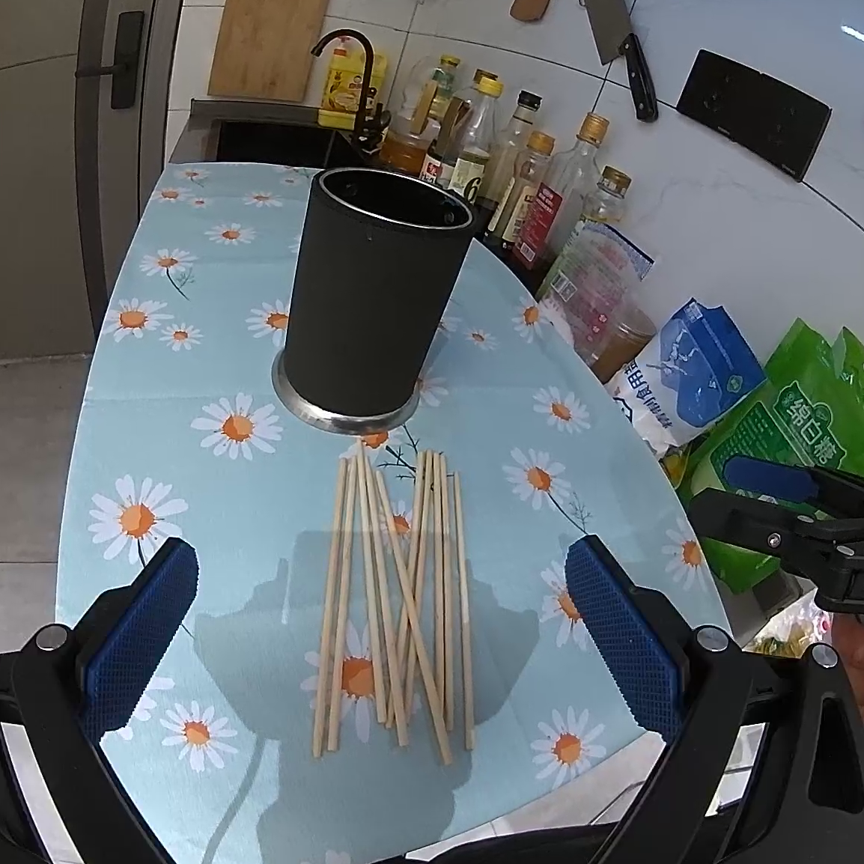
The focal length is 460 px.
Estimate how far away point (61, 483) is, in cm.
110.5
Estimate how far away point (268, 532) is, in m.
0.265
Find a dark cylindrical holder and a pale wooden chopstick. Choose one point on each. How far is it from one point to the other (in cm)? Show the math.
Dark cylindrical holder: at (384, 245), depth ≈ 23.8 cm
Pale wooden chopstick: at (338, 502), depth ≈ 29.2 cm
Offset across the image ≈ 15.0 cm
Depth offset = 29.2 - 23.8 = 5.4 cm
Distance = √(offset across the image² + depth offset²) = √(15.0² + 5.4²) = 15.9 cm
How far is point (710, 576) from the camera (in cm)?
30.0
